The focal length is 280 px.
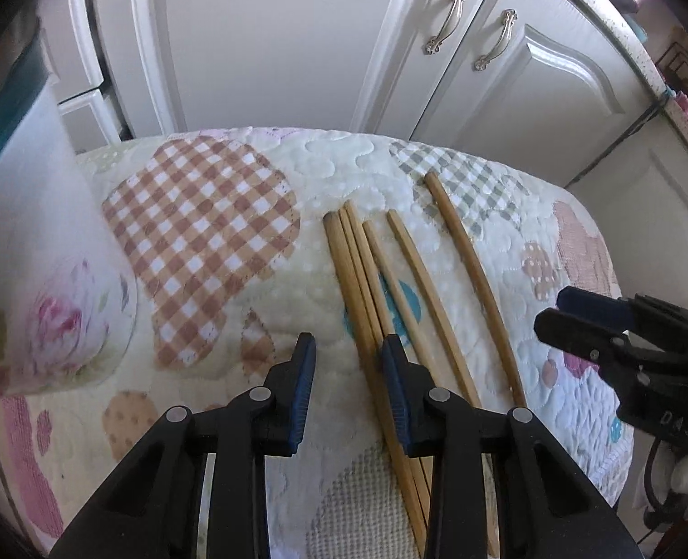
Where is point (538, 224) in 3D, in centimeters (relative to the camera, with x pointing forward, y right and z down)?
(19.6, 16.8, -4.7)

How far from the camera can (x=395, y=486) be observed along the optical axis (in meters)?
0.109

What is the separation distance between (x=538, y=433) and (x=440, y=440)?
0.030 metres

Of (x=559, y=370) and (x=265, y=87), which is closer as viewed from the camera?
(x=559, y=370)

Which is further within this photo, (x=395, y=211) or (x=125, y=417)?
(x=395, y=211)

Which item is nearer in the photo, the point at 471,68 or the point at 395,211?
the point at 395,211

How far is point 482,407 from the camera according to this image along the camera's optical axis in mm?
132

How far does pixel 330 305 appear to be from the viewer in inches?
5.40

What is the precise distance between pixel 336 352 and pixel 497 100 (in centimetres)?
41.4

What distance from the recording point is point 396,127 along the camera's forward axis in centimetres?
36.9

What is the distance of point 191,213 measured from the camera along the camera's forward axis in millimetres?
138

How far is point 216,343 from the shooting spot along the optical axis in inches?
4.68

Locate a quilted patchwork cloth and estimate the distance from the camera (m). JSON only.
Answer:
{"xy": [206, 234], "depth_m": 0.136}

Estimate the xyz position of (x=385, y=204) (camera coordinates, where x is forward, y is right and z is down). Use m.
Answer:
(0.165, 0.026, -0.045)

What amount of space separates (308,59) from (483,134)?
299mm

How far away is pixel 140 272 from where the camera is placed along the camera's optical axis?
12.2 centimetres

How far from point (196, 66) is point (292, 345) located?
1.111 feet

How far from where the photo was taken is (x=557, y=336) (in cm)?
10.9
